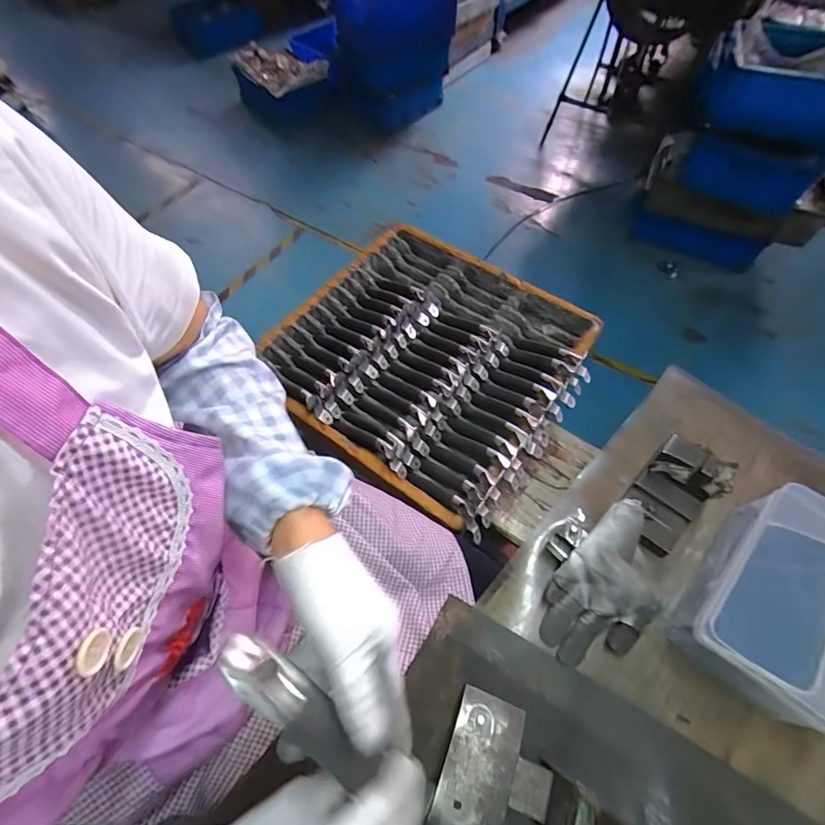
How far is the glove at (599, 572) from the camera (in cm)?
40.2
